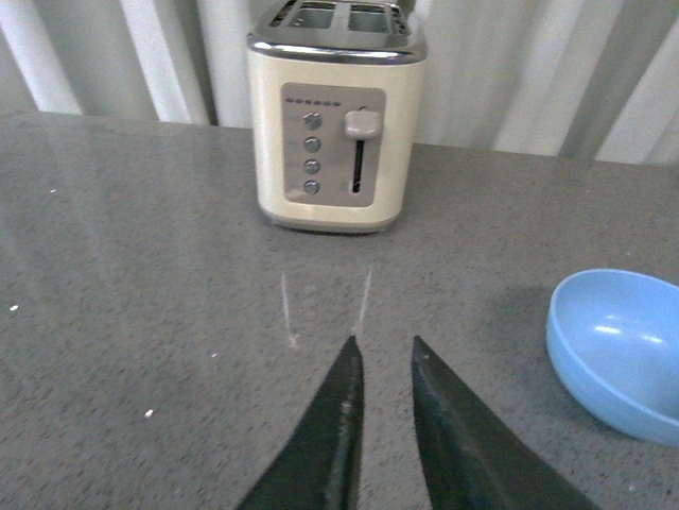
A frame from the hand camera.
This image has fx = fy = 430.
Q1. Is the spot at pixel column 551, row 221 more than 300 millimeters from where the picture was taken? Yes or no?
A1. Yes

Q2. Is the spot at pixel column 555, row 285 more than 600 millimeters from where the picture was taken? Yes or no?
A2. No

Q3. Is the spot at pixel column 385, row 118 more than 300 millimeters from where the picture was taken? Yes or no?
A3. Yes

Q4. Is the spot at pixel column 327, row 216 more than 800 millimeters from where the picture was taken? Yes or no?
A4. No

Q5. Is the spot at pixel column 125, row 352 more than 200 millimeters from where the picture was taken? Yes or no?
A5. Yes

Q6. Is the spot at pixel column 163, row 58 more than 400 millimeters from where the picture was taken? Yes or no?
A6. Yes

